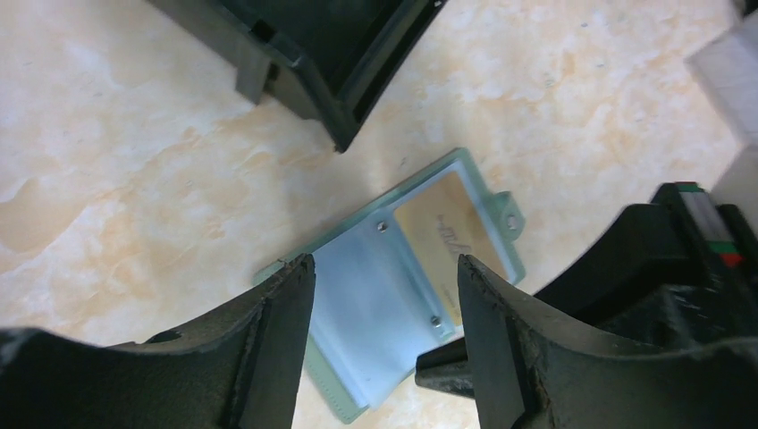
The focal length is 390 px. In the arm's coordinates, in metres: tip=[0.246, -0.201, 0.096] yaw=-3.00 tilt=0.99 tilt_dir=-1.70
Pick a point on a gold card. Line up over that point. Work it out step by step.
Gold card: at (438, 218)
Spot straight below the gripper: (336, 256)
Gap right in the picture ≈ 0.067 m
Gap up in the picture ≈ 0.024 m
Picture right, in the arm's axes = (cos(yaw), sin(yaw)) = (cos(-3.00), sin(-3.00)) = (-0.990, -0.141)
Picture up, in the arm's axes = (-sin(yaw), cos(yaw)) = (0.141, -0.990)
Move = gap right * picture right + gap up * picture up = 0.067 * (-0.990, -0.141) + 0.024 * (0.141, -0.990) = (-0.063, -0.033) m
Target = tip + move = (0.246, -0.201) + (-0.063, -0.033) = (0.183, -0.234) m
Distance to move = sqrt((-0.063)^2 + (-0.033)^2) = 0.071 m
Already lined up (within 0.02 m)? 0.071 >= 0.02, so no
